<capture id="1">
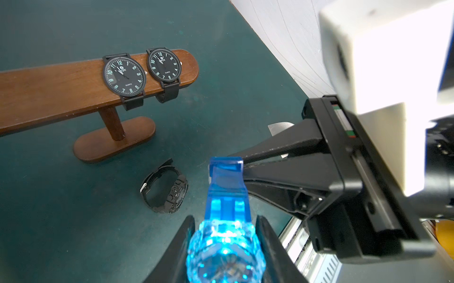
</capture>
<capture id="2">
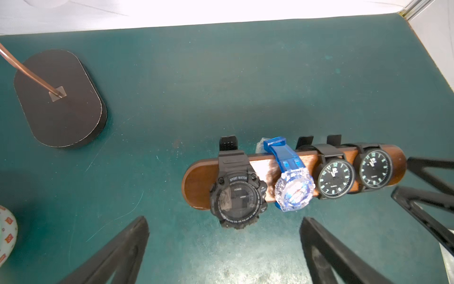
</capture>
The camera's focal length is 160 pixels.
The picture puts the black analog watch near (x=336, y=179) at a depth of 6 inches.
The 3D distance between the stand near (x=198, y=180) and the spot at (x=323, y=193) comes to 5 inches.
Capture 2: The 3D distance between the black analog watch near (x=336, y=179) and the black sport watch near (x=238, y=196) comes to 4 inches.
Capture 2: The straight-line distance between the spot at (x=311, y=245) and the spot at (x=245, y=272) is 9 inches.
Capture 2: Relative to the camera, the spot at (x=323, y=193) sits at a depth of 6 inches.
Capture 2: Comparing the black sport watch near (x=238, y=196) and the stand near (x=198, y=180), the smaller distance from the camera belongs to the black sport watch.
